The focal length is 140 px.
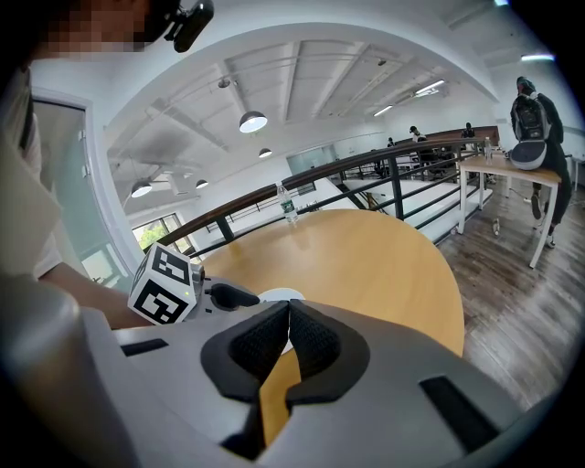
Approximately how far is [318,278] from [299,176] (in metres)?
0.686

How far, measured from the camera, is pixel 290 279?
34.0 cm

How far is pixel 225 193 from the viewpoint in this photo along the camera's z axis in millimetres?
5670

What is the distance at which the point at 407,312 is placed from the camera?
157mm

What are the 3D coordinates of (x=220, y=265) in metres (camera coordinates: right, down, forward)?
(-0.325, 0.152, 0.577)

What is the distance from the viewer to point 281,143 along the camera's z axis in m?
5.221

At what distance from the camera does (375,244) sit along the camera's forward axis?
0.335 metres

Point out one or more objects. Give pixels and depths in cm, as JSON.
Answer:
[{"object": "plate", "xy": [279, 295], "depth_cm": 29.0}]

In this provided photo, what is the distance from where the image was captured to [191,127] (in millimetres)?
2659

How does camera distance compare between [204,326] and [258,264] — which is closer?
[204,326]

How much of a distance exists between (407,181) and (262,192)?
3.936 m

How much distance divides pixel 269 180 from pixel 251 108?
9.439 ft

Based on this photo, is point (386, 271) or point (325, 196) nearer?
point (386, 271)

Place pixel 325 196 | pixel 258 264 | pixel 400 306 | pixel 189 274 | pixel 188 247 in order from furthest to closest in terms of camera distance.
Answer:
pixel 188 247
pixel 325 196
pixel 258 264
pixel 400 306
pixel 189 274

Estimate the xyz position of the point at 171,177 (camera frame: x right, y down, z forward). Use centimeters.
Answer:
(-335.2, -150.5, 296.1)

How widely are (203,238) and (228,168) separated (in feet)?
10.260

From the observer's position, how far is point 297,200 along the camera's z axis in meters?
5.084

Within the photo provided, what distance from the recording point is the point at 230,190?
18.599ft
